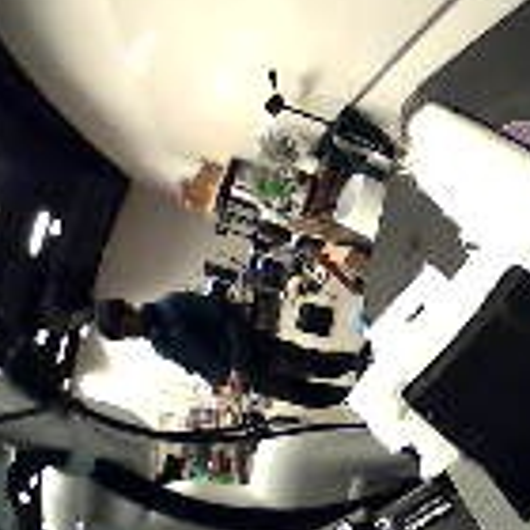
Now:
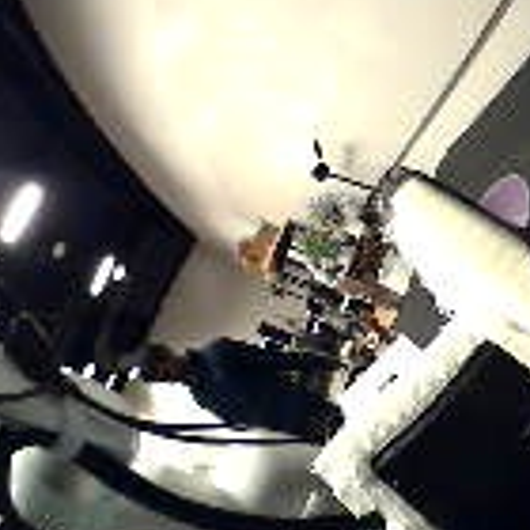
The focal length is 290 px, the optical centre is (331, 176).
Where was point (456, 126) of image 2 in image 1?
[426, 66]
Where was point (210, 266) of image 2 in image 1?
[147, 208]
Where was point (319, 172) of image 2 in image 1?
[272, 104]
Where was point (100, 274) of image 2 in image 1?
[36, 231]
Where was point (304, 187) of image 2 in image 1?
[246, 123]
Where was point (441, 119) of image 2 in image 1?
[410, 58]
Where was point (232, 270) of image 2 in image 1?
[174, 212]
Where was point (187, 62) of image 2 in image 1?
out of view
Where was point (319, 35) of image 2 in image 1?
out of view
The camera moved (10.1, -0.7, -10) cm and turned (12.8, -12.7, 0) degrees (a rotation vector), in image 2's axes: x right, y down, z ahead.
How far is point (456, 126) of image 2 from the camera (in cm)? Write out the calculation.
In image 1: (426, 66)
Lens distortion: too large to triangulate
Depth by eye: about 106.9 cm
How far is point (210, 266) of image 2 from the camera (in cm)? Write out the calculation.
In image 1: (147, 208)
Lens distortion: too large to triangulate
Depth by eye: about 607.6 cm
